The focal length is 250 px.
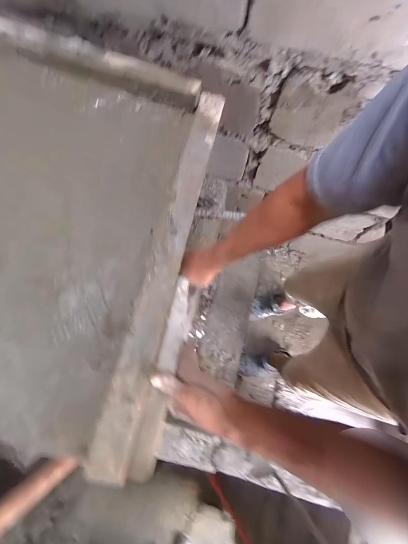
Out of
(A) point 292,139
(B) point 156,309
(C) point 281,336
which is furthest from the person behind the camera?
(C) point 281,336

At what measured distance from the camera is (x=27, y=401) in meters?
0.376

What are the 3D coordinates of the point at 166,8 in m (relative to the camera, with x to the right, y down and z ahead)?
(-0.078, -0.546, 0.504)

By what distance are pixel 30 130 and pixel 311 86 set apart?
0.647 metres

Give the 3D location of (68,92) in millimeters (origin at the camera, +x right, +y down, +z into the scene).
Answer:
(-296, -391, 522)

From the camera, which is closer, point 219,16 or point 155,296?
point 155,296

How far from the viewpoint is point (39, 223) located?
0.438 m

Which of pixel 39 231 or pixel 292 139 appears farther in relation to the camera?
pixel 292 139

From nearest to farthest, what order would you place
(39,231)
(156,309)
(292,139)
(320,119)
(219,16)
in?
(156,309)
(39,231)
(219,16)
(320,119)
(292,139)

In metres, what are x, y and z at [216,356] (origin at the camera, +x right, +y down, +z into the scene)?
(0.049, 0.350, 1.019)

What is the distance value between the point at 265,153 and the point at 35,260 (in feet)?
2.330

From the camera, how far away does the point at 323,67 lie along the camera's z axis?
1.756 ft

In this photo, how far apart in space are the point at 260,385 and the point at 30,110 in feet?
4.216

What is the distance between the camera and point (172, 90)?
50.8 centimetres

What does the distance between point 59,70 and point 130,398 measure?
2.152ft

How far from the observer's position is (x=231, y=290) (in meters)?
1.097

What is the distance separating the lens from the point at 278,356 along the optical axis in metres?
1.132

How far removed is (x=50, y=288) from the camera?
411mm

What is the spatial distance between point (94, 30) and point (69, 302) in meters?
0.690

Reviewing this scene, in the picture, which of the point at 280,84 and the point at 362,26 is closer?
the point at 362,26

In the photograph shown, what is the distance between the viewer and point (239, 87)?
2.025 feet

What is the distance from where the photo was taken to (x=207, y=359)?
99.1 cm

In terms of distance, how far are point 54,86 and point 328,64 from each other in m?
0.585
